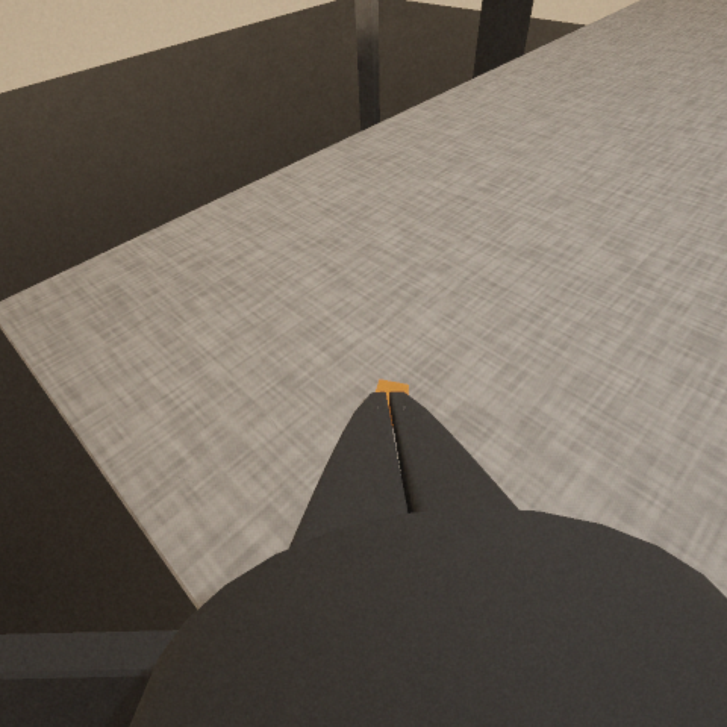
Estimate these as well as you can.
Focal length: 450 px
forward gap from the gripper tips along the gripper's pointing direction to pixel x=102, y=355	9.0 in
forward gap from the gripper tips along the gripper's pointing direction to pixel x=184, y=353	8.8 in
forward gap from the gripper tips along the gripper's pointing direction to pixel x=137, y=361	8.7 in
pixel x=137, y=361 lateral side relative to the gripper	Left
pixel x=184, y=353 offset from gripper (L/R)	6.1 in left
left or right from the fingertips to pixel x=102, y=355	Left
